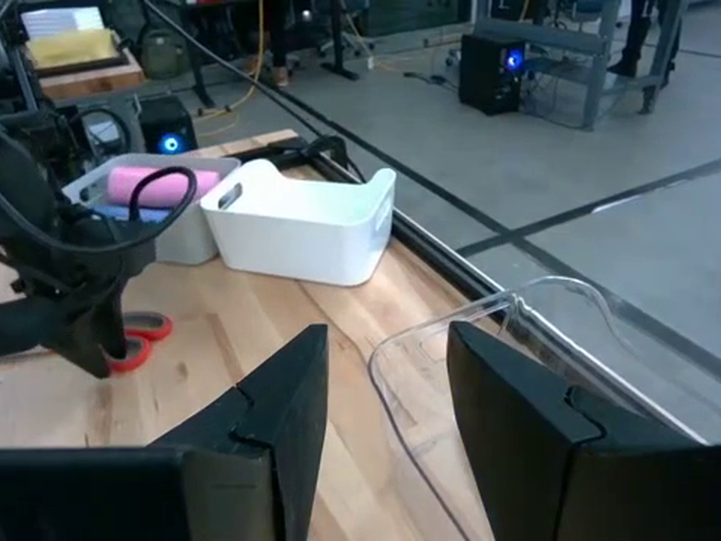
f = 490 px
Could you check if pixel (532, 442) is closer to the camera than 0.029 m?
no
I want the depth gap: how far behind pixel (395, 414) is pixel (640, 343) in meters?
1.21 m
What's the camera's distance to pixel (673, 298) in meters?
1.76 m
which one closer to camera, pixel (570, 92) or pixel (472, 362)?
pixel (472, 362)
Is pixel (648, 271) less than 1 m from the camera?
no
